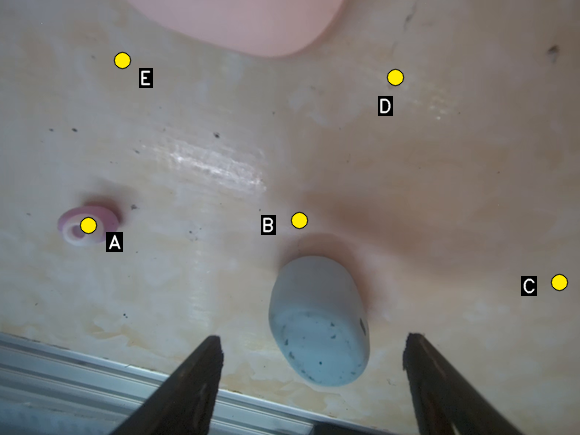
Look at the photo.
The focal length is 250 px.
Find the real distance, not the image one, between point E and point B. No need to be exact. 8 cm.
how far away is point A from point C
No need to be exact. 21 cm.
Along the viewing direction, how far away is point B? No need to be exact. 11 cm.
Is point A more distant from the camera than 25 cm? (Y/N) N.
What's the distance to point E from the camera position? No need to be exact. 9 cm.
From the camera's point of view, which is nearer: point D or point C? Point D.
